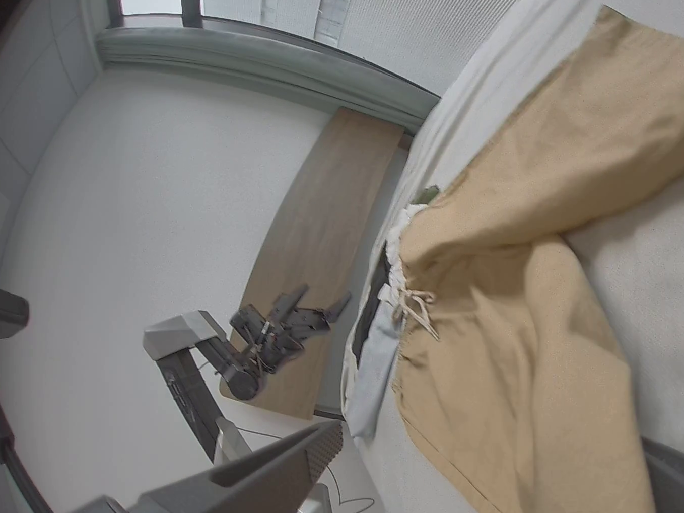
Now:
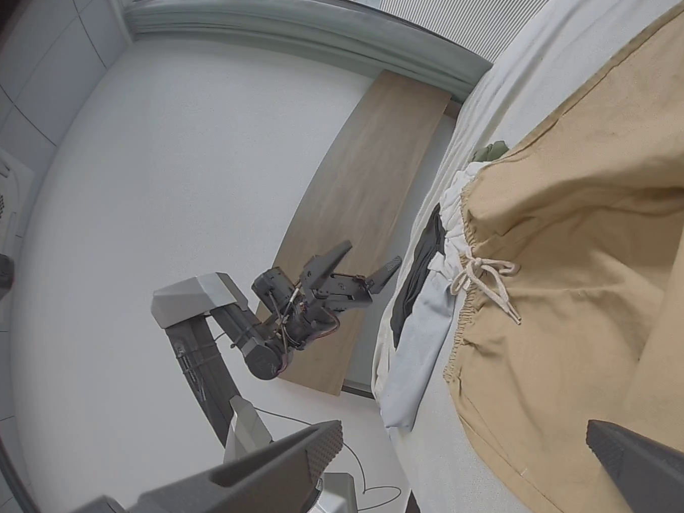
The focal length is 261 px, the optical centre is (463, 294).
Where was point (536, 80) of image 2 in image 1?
[463, 129]
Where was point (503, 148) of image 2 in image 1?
[436, 192]
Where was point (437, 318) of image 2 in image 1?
[387, 340]
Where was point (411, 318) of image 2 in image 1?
[367, 342]
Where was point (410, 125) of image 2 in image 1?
[365, 160]
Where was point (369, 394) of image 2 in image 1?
[339, 416]
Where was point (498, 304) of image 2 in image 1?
[424, 326]
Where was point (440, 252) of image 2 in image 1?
[387, 284]
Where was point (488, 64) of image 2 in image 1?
[436, 100]
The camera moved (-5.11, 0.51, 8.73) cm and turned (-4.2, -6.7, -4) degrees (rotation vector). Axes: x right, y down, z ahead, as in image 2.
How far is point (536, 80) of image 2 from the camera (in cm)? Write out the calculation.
Match in image 1: (463, 129)
Lens distortion: too large to triangulate
Depth by eye ≈ 40.1 cm
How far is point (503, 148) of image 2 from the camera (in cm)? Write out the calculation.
Match in image 1: (436, 192)
Lens distortion: too large to triangulate
Depth by eye ≈ 42.2 cm
